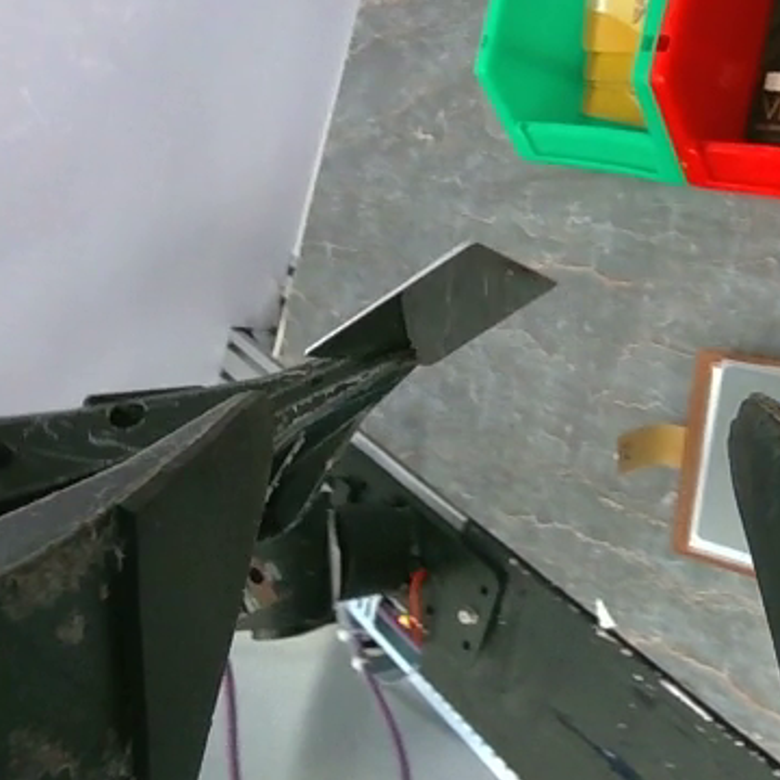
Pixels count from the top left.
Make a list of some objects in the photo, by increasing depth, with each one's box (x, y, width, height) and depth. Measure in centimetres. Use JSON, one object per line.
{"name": "gold card", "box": [583, 82, 61, 46], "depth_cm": 48.7}
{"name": "gold card", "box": [585, 52, 50, 32], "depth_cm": 49.3}

